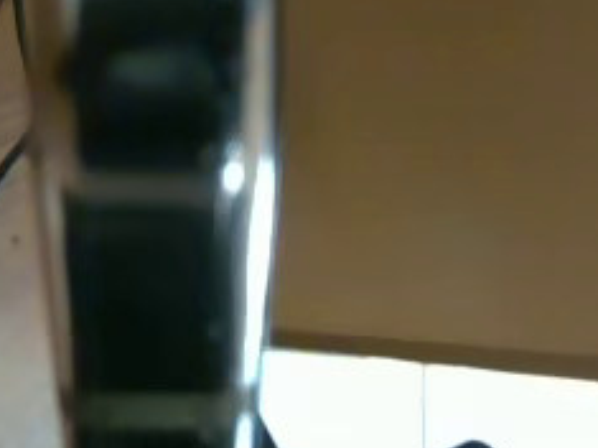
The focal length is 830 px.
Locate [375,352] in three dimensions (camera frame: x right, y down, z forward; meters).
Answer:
(0.088, 0.153, 1.042)

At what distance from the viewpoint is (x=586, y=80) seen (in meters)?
0.871

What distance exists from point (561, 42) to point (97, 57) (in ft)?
2.868

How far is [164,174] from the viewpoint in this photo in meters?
0.052

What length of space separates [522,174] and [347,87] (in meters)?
0.208

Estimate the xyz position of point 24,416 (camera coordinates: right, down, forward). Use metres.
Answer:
(-0.128, 0.089, 0.379)

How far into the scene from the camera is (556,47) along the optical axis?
0.863 m

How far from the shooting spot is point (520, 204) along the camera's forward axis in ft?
3.070

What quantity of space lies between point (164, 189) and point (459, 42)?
0.864 m

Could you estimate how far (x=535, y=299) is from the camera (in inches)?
38.52

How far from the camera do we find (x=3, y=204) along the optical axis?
0.352 metres

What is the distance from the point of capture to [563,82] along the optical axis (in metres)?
0.877

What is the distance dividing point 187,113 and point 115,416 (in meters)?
0.023

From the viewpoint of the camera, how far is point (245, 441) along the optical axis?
0.063m

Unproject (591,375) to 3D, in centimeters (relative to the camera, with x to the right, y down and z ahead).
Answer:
(32.6, 16.8, 100.6)

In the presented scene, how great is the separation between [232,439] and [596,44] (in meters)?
0.870

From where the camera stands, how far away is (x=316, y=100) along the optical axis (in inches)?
36.63

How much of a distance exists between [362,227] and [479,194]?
0.136 meters
